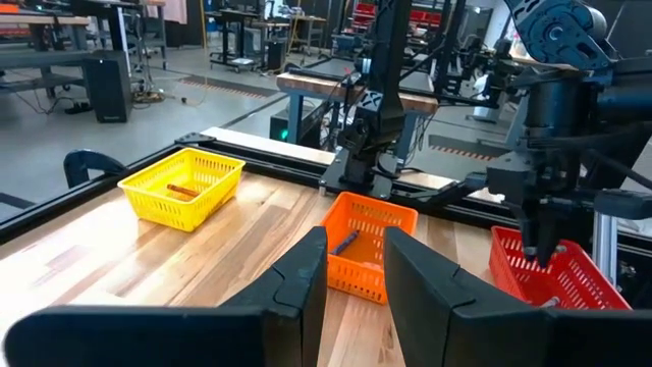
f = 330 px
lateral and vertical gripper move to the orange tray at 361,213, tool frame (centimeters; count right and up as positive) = +3.7, -14.9
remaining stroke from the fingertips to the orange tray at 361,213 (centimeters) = 34.9
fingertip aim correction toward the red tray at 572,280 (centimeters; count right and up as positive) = +29.8, -19.9
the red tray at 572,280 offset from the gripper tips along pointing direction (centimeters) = 25.3
